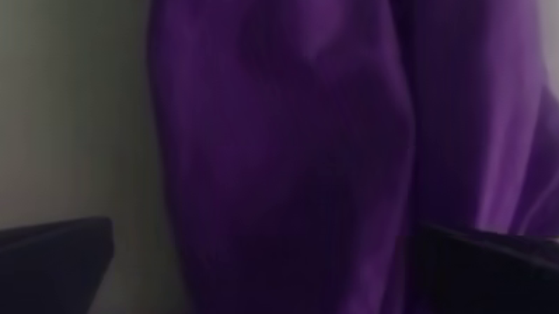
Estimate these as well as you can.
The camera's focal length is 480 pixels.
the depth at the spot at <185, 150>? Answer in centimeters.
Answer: ~16.9 cm.
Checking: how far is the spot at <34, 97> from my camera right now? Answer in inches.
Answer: ~7.9 in.
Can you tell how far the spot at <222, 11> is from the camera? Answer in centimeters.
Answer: ~17.1 cm.
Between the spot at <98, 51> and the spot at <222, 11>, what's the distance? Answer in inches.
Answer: ~3.0 in.
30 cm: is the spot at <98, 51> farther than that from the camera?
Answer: No.
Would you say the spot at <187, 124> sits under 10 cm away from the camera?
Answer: No.
